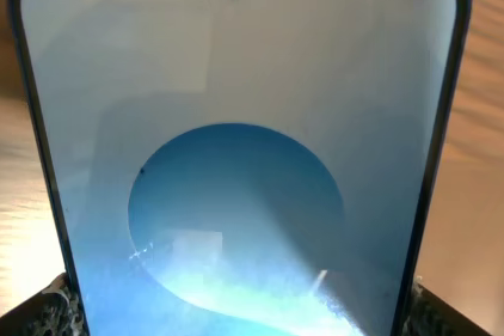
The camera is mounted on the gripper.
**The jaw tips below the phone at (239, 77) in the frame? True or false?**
True

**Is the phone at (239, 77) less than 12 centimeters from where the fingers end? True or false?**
True

